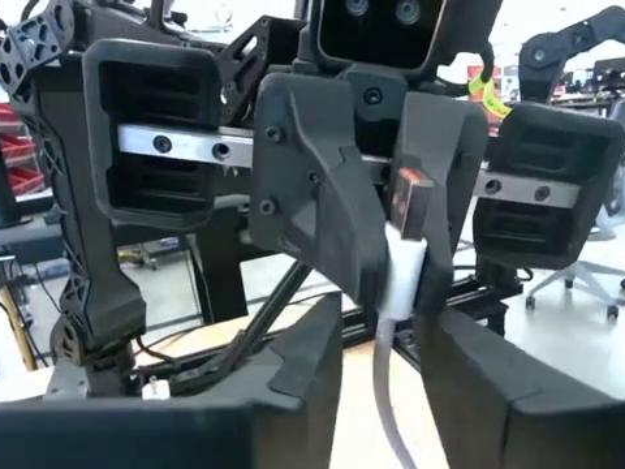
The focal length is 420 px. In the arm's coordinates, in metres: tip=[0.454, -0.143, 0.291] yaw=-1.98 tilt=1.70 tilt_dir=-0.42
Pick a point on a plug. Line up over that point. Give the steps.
Plug: at (406, 235)
Where the gripper would land: (379, 312)
Gap right in the picture ~ 0.006 m
Gap up in the picture ~ -0.007 m, after correcting for the viewing angle (in raw pixels, the point is above the landing spot)
Picture right, in the arm's axes = (cos(yaw), sin(yaw)) = (cos(-1.98), sin(-1.98)) = (-0.398, -0.917)
Picture up, in the arm's axes = (-sin(yaw), cos(yaw)) = (0.917, -0.398)
Move = gap right * picture right + gap up * picture up = 0.006 * (-0.398, -0.917) + (-0.007) * (0.917, -0.398) = (-0.009, -0.003) m
New position = tip + move = (0.454, -0.143) + (-0.009, -0.003) = (0.445, -0.146) m
Distance to move = sqrt((-0.009)**2 + (-0.003)**2) = 0.009 m
Already lined up (within 0.02 m)? 0.009 < 0.02, so yes
